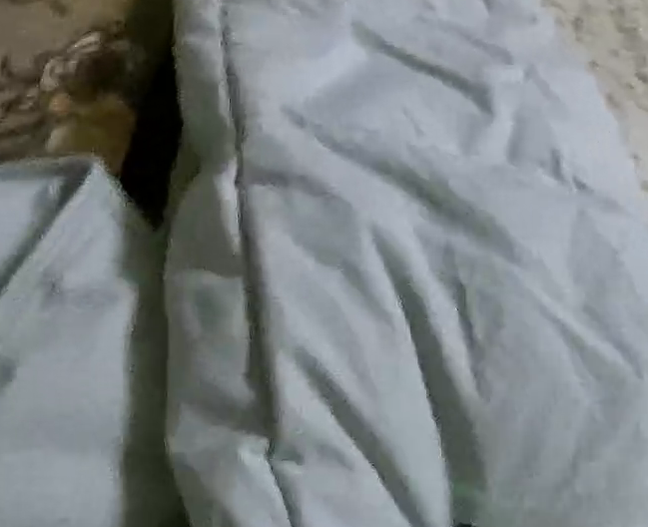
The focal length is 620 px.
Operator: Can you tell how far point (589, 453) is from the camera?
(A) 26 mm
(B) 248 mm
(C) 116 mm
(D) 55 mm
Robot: (C)
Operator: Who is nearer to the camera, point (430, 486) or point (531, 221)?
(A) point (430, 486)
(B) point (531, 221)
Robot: (A)
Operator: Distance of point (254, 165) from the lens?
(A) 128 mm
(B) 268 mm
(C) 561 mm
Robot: (A)
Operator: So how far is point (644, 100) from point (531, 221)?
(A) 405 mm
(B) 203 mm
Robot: (B)
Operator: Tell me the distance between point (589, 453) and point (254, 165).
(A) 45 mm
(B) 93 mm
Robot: (B)
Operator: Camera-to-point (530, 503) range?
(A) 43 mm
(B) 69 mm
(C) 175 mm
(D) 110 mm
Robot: (D)
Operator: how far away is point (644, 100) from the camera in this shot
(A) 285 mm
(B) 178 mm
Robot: (A)
